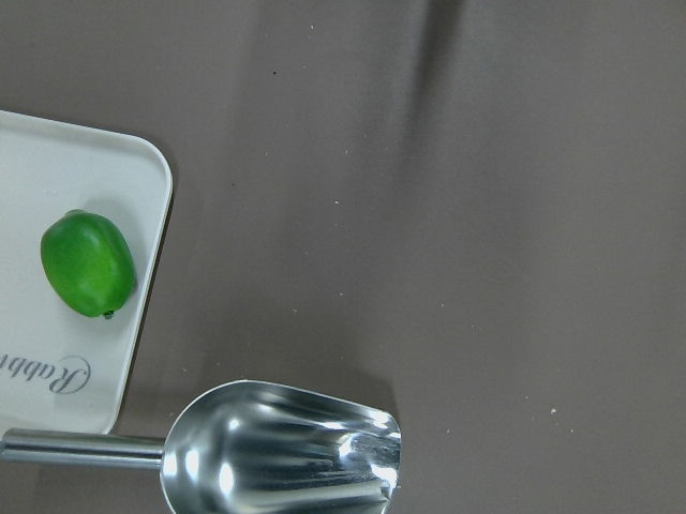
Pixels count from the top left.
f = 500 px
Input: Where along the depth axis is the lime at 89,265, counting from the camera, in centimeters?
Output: 30.2 centimeters
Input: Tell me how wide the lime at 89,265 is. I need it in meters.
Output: 0.051 meters
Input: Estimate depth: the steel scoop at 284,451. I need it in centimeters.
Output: 31.8 centimeters
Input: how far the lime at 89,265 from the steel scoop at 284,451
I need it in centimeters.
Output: 16.8 centimeters
